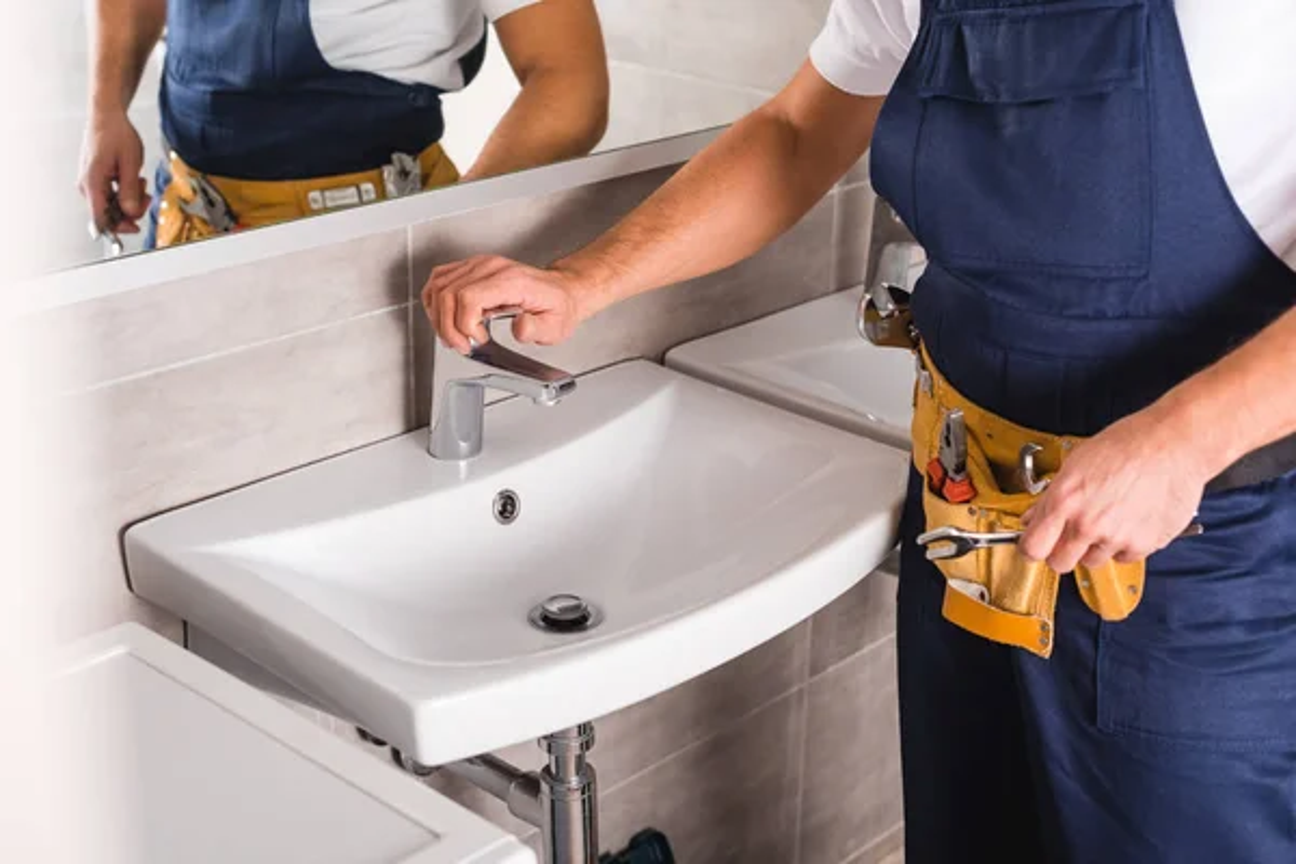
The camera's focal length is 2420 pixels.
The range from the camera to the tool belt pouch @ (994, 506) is 1.64 m.
